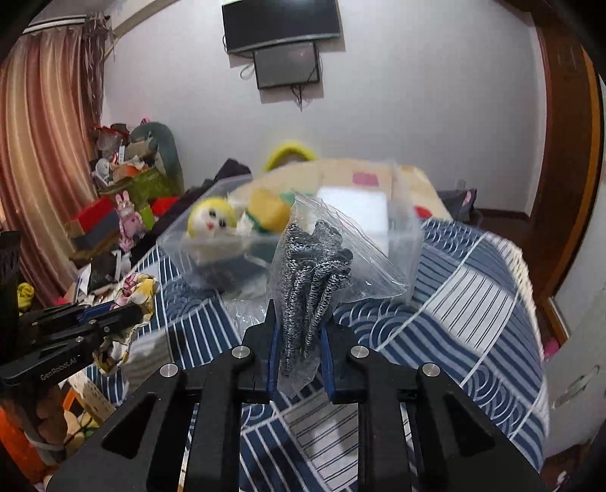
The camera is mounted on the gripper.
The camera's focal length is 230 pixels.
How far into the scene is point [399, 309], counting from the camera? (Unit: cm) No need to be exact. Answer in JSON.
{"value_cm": 19}
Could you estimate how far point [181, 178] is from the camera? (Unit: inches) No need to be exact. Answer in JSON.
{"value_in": 68}
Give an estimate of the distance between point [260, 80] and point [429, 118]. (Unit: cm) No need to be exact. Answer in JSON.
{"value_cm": 113}
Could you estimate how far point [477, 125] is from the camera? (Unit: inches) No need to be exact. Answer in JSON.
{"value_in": 43}
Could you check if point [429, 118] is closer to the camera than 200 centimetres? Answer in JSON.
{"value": true}
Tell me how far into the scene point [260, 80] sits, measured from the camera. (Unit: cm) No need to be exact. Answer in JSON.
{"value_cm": 117}
